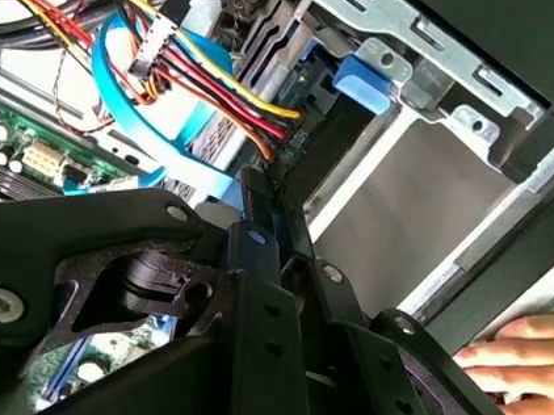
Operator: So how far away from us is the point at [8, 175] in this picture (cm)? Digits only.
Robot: 30
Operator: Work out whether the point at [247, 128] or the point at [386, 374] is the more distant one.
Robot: point at [247, 128]
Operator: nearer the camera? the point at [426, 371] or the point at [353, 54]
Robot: point at [426, 371]
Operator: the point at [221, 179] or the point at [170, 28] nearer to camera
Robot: point at [170, 28]
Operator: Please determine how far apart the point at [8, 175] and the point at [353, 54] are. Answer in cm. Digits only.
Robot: 23
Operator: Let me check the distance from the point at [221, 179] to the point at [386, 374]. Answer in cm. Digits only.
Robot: 9
